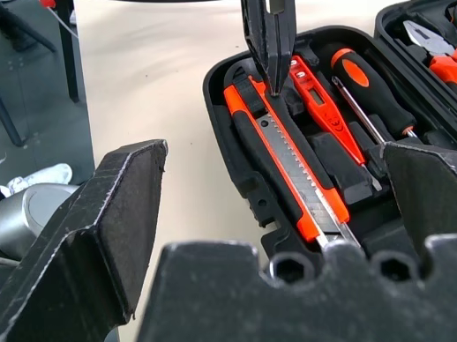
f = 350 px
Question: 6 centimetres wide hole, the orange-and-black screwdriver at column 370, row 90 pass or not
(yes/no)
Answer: Yes

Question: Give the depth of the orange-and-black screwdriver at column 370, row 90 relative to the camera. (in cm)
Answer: 25.1 centimetres

